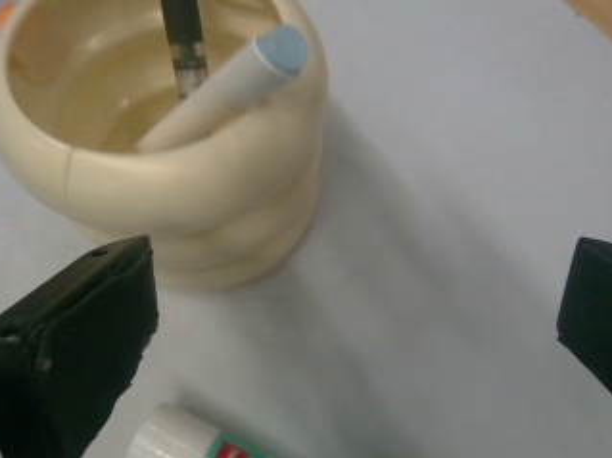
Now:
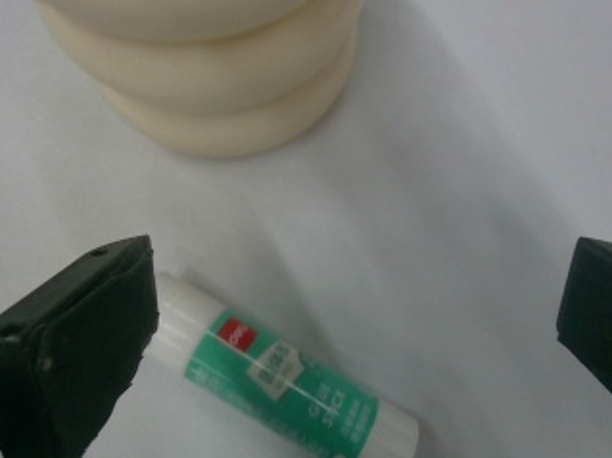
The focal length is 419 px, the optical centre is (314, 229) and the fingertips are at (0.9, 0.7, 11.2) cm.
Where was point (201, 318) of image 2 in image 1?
[198, 447]
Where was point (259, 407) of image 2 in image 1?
out of view
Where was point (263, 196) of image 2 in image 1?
[249, 318]
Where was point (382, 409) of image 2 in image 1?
out of view
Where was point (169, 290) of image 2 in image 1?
[165, 415]
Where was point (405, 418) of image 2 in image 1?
out of view
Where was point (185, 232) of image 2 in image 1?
[179, 358]
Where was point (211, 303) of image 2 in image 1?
[207, 429]
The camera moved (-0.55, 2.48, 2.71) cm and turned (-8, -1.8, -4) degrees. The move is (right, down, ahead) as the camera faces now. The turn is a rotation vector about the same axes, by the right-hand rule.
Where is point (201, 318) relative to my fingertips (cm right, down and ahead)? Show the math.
In image 1: (198, 447)
Lens distortion: small
Corrected for the turn = (198, 447) rotated by (8, 1.8, 4) degrees = (206, 368)
Disparity in y = 368 - 318 = 50 px
Pixels from centre = 368 - 229 = 139 px
Depth = (focal length * move down - pixels from centre * move ahead) / disparity = (419 * 2.48 - 139 * 2.71) / 50 = (1039.12 - 376.69) / 50 = 662.43 / 50 = 13.2 cm
Right of the camera = (x - centre x) * depth / focal length = (201 - 314) * 13.2 / 419 = -3.6 cm
Down from the camera = (y - centre y) * depth / focal length = (318 - 229) * 13.2 / 419 = 2.8 cm
Offset = (right, down, depth) - fingertips = (-3.6, 2.8, 13.2) - (0.9, 0.7, 11.2) = (-4.5, 2.1, 2.0) cm
If I closed now, would that point be between the fingertips? no
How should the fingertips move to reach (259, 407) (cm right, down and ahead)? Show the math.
In image 1: out of view, so can't triangulate
Depth by eye: about 12.4 cm
Right of the camera = (x - centre x) * depth / focal length = (259 - 314) * 12.4 / 419 = -1.6 cm
Down from the camera = (y - centre y) * depth / focal length = (407 - 229) * 12.4 / 419 = 5.3 cm
Offset = (right, down, depth) - fingertips = (-1.6, 5.3, 12.4) - (0.9, 0.7, 11.2) = (-2.5, 4.6, 1.2) cm
If I closed now, would that point be between the fingertips? no
